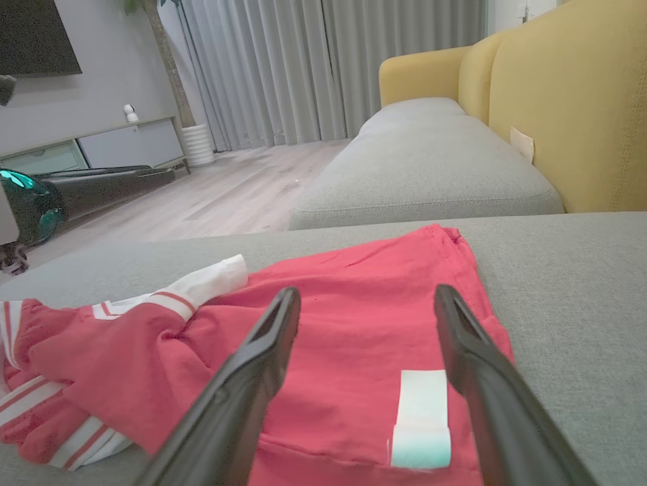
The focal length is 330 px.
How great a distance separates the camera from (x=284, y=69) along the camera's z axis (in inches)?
145.09

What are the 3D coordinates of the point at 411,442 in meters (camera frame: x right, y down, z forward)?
(0.041, 0.094, 0.145)

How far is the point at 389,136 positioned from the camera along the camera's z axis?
3.643 feet

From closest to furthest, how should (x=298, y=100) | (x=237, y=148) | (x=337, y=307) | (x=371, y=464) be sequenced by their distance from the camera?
(x=371, y=464)
(x=337, y=307)
(x=298, y=100)
(x=237, y=148)

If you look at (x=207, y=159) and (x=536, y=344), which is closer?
(x=536, y=344)

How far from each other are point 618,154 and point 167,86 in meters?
3.812

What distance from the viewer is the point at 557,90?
664 millimetres

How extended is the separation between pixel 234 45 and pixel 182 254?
390.6 centimetres

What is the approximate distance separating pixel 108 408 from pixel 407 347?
17.2 cm

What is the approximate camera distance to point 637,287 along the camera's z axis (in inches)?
9.17

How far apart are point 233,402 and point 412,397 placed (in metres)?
0.128

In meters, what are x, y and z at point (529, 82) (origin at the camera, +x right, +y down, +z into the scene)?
(0.548, -0.432, 0.852)

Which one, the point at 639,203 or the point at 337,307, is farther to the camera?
the point at 639,203

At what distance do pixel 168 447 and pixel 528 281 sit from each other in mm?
286

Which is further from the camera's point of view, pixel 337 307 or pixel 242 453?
pixel 337 307

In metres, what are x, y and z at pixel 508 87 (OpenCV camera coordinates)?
(0.612, -0.518, 1.069)

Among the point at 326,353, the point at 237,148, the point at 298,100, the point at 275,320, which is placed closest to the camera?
the point at 275,320

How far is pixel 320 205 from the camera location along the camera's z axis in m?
0.694

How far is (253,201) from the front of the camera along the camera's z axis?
206.6cm

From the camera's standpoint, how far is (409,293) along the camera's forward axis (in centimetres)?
24.7

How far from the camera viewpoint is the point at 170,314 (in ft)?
0.744

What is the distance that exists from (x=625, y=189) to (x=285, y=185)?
6.494 feet

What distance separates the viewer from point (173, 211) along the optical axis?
215.9cm
